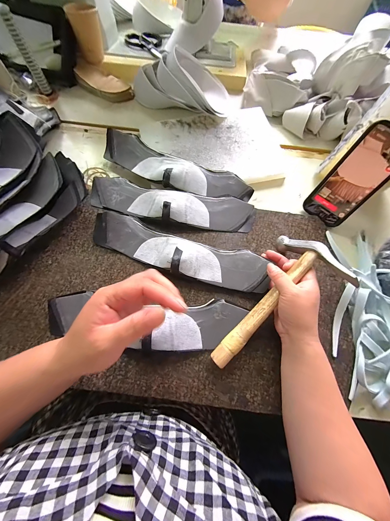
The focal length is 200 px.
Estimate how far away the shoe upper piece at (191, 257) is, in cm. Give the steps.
Edges: (94, 228), (268, 278)
Real span ≈ 31.4 cm
Apparent span = √((268 − 94)² + (278 − 228)²) = 181 px
Depth = focal length × real span ÷ apparent span = 200 × 31.4 ÷ 181 = 34.7 cm
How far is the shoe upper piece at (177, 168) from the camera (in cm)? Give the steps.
Edges: (106, 143), (249, 200)
Real span ≈ 31.0 cm
Apparent span = √((249 − 106)² + (200 − 143)²) = 154 px
Depth = focal length × real span ÷ apparent span = 200 × 31.0 ÷ 154 = 40.3 cm
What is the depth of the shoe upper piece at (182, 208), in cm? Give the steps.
Edges: (91, 191), (252, 219)
Real span ≈ 31.4 cm
Apparent span = √((252 − 91)² + (219 − 191)²) = 163 px
Depth = focal length × real span ÷ apparent span = 200 × 31.4 ÷ 163 = 38.5 cm
